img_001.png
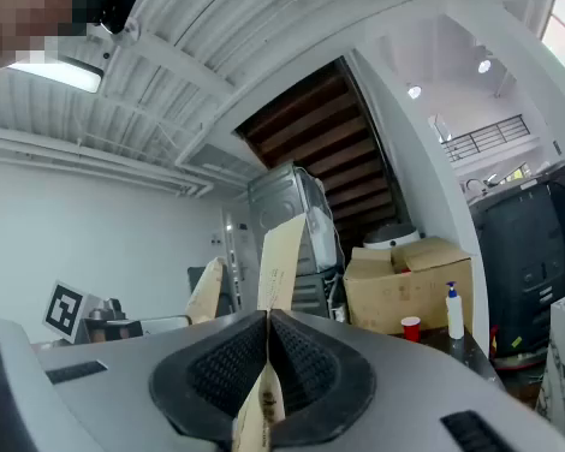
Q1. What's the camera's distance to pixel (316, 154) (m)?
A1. 1.96 m

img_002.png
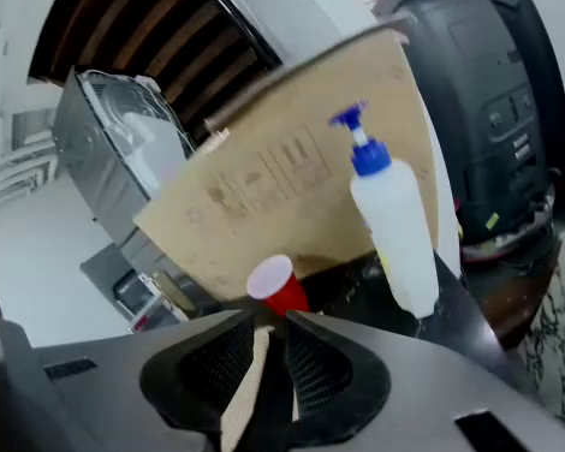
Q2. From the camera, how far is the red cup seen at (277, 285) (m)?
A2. 0.22 m

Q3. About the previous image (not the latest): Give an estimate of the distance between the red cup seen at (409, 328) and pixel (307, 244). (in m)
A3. 0.76 m

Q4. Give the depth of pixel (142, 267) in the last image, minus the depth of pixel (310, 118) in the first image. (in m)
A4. -0.85 m

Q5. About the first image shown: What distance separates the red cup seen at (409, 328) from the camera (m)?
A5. 0.55 m

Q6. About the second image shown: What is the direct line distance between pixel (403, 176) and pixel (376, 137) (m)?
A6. 0.08 m

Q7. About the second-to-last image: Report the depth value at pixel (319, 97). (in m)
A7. 1.50 m

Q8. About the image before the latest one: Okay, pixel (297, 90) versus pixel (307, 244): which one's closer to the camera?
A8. Pixel (307, 244)

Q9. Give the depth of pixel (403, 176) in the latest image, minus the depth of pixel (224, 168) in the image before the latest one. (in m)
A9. -2.10 m

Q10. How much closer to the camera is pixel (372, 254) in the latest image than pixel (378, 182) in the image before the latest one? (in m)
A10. 1.83 m

